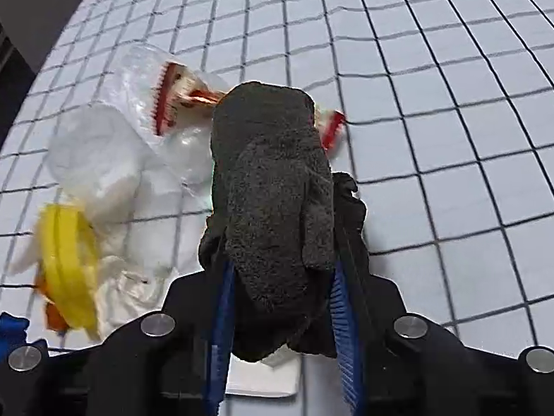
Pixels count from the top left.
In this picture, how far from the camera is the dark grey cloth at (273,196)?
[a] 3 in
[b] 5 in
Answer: b
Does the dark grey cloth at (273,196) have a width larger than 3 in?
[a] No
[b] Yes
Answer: a
